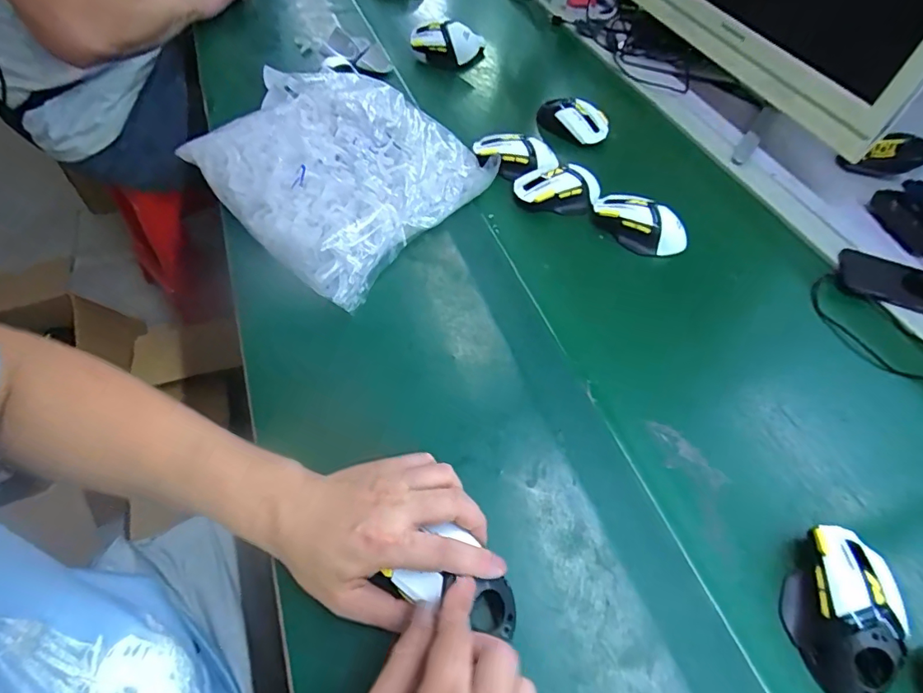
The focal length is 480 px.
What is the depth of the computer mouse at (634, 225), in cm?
60.2
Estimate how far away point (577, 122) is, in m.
0.73
